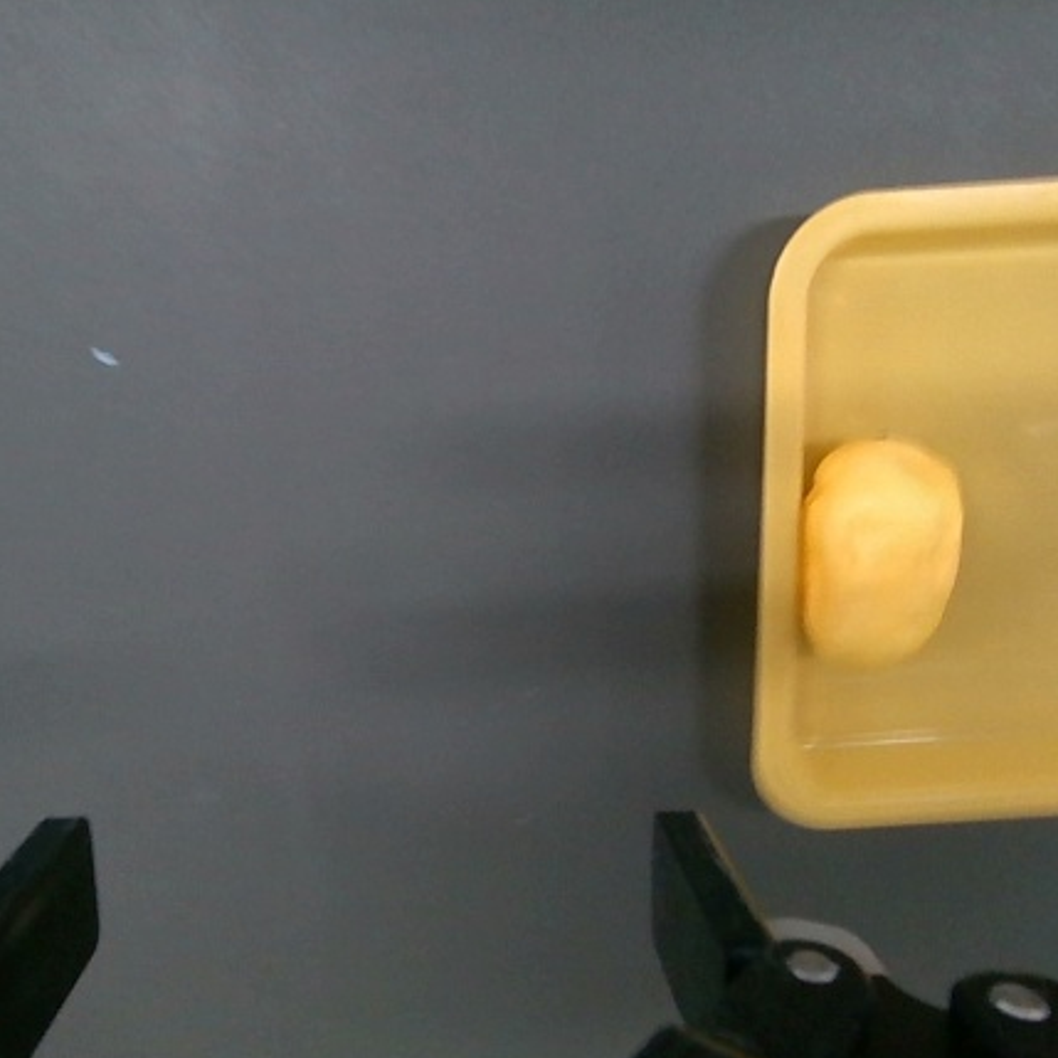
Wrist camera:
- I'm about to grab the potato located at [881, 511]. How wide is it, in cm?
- 5.7 cm
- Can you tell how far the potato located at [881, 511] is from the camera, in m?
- 0.357 m or so.
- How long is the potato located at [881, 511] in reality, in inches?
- 3.4 in end to end.
